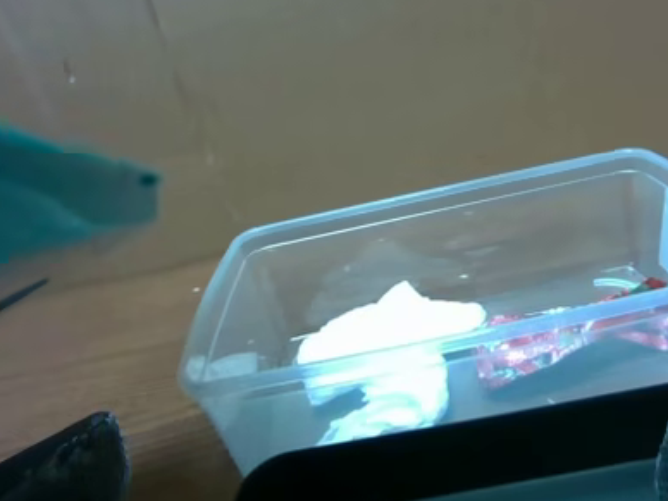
Seen from the camera, the spot at (x=312, y=384) lies at a depth of 11.1 inches.
The spot at (x=133, y=429) has a depth from the camera of 16.5 inches.
The distance of the spot at (x=14, y=448) from the spot at (x=327, y=78) is about 16.3 inches.
